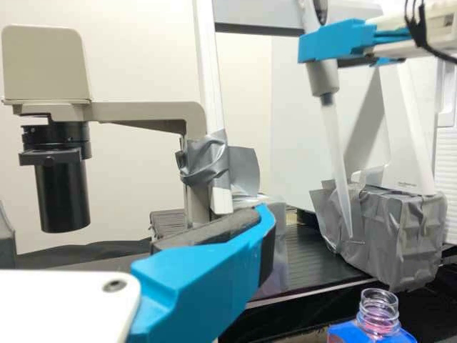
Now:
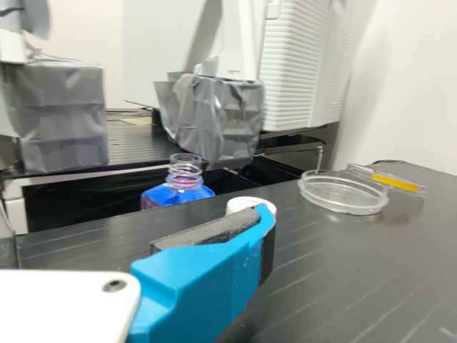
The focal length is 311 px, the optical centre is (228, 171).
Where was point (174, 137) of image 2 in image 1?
[334, 247]
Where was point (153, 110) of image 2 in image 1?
[300, 209]
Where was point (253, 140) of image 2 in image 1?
[436, 256]
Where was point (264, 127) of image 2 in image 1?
[447, 239]
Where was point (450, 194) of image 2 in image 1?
out of view
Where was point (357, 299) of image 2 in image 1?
out of view
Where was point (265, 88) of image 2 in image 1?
[445, 199]
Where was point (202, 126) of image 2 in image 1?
[374, 243]
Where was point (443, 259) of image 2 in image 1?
out of view
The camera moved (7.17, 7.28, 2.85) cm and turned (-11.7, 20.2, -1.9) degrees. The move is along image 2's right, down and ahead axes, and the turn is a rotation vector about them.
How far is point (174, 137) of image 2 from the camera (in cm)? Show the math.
Same point in image 1: (334, 247)
Lens distortion: small
With the camera's turn undone = (334, 247) rotated by (11.7, -20.2, 1.9) degrees = (218, 181)
Shift in x = 218 - 174 = 44 px
Pixels from centre = 218 - 228 = -10 px
Depth = (focal length * move right - pixels from centre * move ahead) / shift = (311 * 7.17 - (-10) * 2.85) / 44 = (2229.87 - (-28.5)) / 44 = 2258.37 / 44 = 51.3 cm
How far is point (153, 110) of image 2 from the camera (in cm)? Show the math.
Same point in image 1: (300, 209)
Lens distortion: small
With the camera's turn undone = (300, 209) rotated by (11.7, -20.2, 1.9) degrees = (188, 145)
Shift in x = 188 - 153 = 35 px
Pixels from centre = 188 - 228 = -40 px
Depth = (focal length * move right - pixels from centre * move ahead) / shift = (311 * 7.17 - (-40) * 2.85) / 35 = (2229.87 - (-114)) / 35 = 2343.87 / 35 = 67.0 cm
